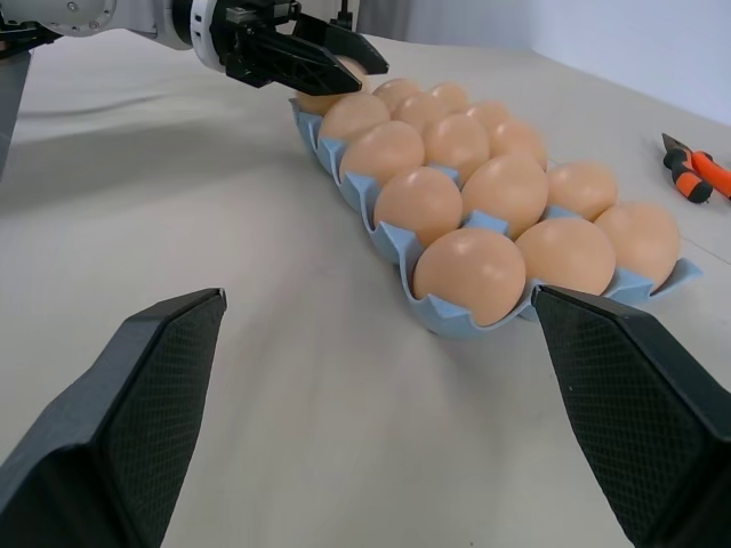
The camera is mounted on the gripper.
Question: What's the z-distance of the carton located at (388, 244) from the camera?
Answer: The distance between the lens and the carton located at (388, 244) is 7.8 inches.

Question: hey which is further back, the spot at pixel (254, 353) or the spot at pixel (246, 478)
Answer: For the spot at pixel (254, 353) versus the spot at pixel (246, 478), the deeper object is the spot at pixel (254, 353).

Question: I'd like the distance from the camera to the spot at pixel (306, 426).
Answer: The camera is separated from the spot at pixel (306, 426) by 5.9 inches.

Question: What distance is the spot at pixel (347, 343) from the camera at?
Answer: The estimated depth of the spot at pixel (347, 343) from the camera is 7.3 inches.

